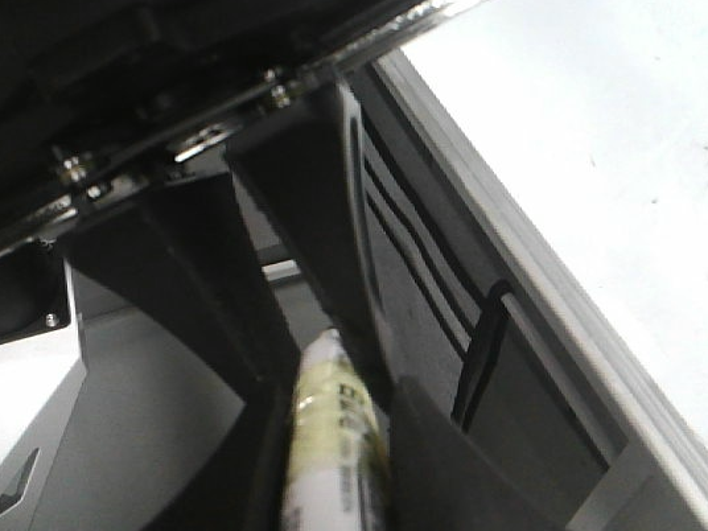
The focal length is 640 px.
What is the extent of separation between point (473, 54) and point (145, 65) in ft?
1.168

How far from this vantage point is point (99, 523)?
109.0 cm

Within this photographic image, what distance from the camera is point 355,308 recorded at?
0.413 ft

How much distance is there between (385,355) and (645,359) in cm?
21.5

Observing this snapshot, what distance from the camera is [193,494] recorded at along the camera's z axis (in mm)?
78

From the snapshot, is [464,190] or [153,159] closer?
[153,159]

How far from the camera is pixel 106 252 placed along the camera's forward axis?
0.393ft

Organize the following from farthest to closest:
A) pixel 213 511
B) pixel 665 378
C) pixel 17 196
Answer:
pixel 665 378
pixel 17 196
pixel 213 511

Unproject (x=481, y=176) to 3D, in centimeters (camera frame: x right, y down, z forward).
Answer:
(7.7, -5.4, 39.1)

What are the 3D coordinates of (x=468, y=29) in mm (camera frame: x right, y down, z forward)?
(77, -159, 436)

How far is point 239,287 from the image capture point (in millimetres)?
128

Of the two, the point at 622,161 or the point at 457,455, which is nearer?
the point at 457,455

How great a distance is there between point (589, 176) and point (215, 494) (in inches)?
12.33

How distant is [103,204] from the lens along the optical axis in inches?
4.59

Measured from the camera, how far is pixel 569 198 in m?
0.350

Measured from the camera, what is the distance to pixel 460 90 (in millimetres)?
424

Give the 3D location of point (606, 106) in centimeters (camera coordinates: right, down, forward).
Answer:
(13.6, -8.6, 35.3)

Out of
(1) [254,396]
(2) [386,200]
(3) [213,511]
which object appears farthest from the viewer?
(2) [386,200]

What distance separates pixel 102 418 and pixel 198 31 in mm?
1235

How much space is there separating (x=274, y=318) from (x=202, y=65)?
0.053m

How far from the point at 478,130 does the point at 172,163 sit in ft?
1.018

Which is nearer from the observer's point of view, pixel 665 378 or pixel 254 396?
pixel 254 396

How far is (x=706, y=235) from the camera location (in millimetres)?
301
